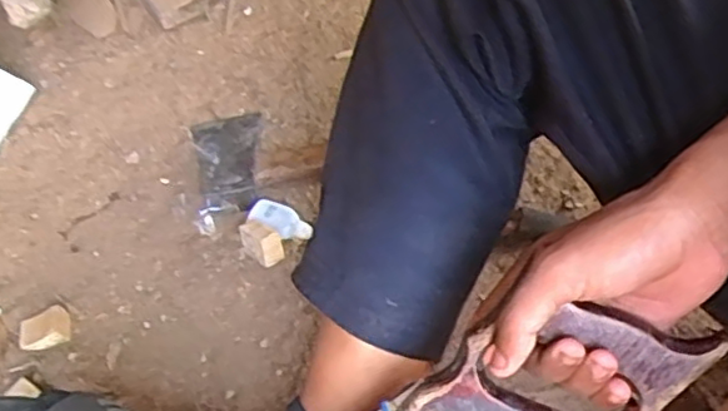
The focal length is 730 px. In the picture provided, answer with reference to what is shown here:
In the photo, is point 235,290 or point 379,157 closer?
point 379,157

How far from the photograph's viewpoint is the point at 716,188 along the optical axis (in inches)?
12.54

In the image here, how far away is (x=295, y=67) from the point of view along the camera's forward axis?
2.671 ft

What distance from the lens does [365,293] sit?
0.425m

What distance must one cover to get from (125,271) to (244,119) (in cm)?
19.8

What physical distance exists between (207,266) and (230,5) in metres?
0.335

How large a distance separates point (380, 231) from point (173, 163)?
0.385 m

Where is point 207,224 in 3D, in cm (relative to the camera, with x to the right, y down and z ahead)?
(-15.3, 1.9, 70.8)

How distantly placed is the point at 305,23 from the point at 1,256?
0.407 metres

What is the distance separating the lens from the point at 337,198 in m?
0.465

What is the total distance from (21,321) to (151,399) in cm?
15.7

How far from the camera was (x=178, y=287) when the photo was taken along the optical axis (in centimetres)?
68.0

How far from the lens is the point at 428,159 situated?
1.399 ft

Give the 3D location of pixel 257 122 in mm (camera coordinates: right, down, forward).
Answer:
(-112, -87, 761)

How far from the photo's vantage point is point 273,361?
24.26 inches

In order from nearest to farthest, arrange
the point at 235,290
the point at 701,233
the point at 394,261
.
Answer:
the point at 701,233 < the point at 394,261 < the point at 235,290

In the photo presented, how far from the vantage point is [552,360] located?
33.9 cm

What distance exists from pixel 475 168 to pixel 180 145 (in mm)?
413

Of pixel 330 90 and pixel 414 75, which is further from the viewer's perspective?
pixel 330 90

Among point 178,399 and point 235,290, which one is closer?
point 178,399

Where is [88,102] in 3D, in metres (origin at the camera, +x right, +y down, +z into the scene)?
(-0.294, -0.110, 0.773)

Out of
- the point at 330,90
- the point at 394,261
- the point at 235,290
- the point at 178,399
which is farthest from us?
the point at 330,90

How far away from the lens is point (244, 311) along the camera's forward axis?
658 millimetres
